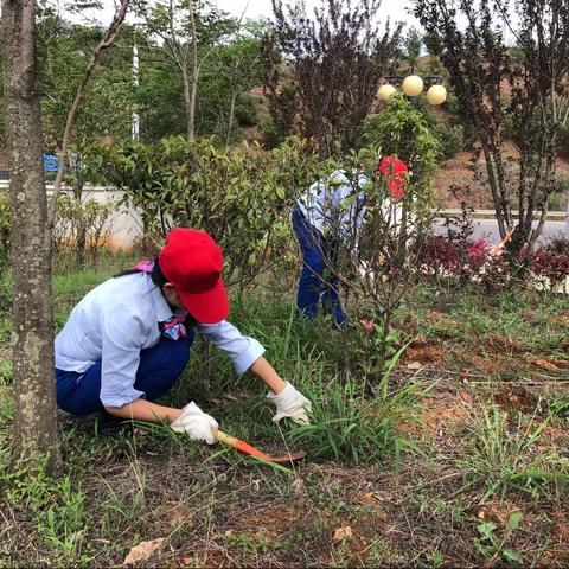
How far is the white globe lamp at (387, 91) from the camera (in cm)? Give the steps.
Edge pixels: (376, 92), (396, 92)
Actual size ≈ 24.2 cm
Size in pixels = 396 − 376 = 20 px
Focal length ≈ 620 px
Distance = focal length × actual size ÷ size in pixels = 620 × 24.2 ÷ 20 = 750.2 cm
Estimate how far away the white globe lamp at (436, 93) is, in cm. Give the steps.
Edge pixels: (436, 84), (436, 105)
Actual size ≈ 29.6 cm
Size in pixels = 105 − 84 = 21 px
Distance = focal length × actual size ÷ size in pixels = 620 × 29.6 ÷ 21 = 873.9 cm
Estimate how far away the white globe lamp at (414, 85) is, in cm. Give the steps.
Edge pixels: (412, 74), (412, 97)
Actual size ≈ 27.2 cm
Size in pixels = 97 − 74 = 23 px
Distance = focal length × actual size ÷ size in pixels = 620 × 27.2 ÷ 23 = 733.2 cm
